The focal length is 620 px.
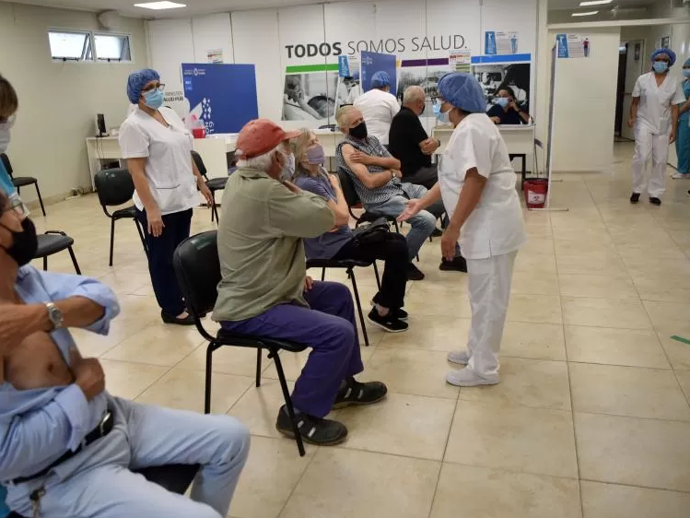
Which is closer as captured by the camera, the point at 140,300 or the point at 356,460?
the point at 356,460

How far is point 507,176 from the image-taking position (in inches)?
106

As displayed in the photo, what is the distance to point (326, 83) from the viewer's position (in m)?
9.26

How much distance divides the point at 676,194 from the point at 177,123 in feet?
18.9

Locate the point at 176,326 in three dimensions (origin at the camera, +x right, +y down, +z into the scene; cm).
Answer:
(-104, 42, 376)

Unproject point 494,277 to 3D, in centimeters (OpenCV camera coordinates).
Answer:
(66, 8, 274)

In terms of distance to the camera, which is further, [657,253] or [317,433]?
[657,253]

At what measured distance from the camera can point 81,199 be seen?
828 cm

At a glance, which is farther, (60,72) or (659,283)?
(60,72)

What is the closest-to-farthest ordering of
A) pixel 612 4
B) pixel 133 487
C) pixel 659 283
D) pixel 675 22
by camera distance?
pixel 133 487 → pixel 659 283 → pixel 675 22 → pixel 612 4

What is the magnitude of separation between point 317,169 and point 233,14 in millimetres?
7226

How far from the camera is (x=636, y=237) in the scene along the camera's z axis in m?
5.35

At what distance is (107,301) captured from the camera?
1.52 meters

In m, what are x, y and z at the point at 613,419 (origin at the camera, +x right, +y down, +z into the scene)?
(1.10, 0.66, 2.57)

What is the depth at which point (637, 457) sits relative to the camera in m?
2.31

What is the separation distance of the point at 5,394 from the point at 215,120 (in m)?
5.90

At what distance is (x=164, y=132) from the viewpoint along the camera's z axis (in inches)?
139

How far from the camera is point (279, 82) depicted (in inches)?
371

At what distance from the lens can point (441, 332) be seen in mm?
3502

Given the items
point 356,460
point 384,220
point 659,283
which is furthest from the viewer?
point 659,283

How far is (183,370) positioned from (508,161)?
1.88 m

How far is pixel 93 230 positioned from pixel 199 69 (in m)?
2.02

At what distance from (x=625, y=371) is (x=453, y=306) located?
1.15m
